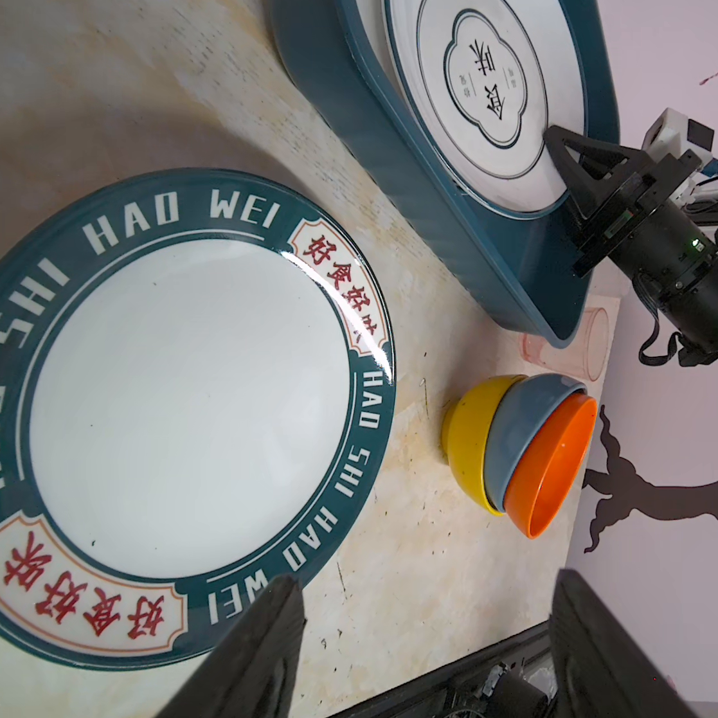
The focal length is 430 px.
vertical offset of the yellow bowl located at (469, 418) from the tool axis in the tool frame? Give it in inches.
4.2 down

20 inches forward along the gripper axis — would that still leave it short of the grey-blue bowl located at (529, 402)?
No.

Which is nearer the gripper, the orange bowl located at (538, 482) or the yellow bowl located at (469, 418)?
orange bowl

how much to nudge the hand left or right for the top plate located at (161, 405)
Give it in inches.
4.4 left

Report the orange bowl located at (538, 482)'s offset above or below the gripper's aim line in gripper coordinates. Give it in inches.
4.6 down

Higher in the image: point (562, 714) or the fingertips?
The fingertips.

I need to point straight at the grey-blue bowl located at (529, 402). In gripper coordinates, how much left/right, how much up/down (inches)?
3.3 right, 3.3 down

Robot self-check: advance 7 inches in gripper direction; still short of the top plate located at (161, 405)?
No.

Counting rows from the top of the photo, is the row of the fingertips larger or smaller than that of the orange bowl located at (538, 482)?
Larger.

